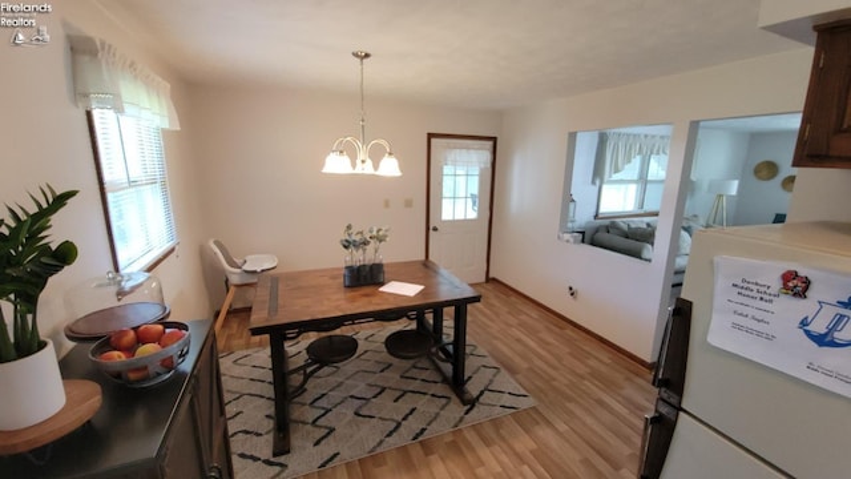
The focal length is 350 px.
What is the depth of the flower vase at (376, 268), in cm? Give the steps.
Opposite edges: (377, 247), (380, 284)
Physical span ≈ 28.3 cm
Apparent span = √((380 - 377)² + (284 - 247)²) = 37 px
Depth = focal length × physical span / apparent span = 350 × 28.3 / 37 = 267.7 cm
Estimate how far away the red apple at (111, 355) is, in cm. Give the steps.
Opposite edges: (98, 357), (128, 356)
Physical span ≈ 8.0 cm
Apparent span = √((128 - 98)² + (357 - 356)²) = 30 px
Depth = focal length × physical span / apparent span = 350 × 8.0 / 30 = 93.3 cm
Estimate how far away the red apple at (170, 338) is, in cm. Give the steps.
Opposite edges: (159, 344), (185, 332)
Physical span ≈ 8.7 cm
Apparent span = √((185 - 159)² + (344 - 332)²) = 29 px
Depth = focal length × physical span / apparent span = 350 × 8.7 / 29 = 105.0 cm
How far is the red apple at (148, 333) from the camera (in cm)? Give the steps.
Opposite edges: (135, 332), (164, 332)
Physical span ≈ 8.7 cm
Apparent span = 164 - 135 = 29 px
Depth = focal length × physical span / apparent span = 350 × 8.7 / 29 = 105.0 cm
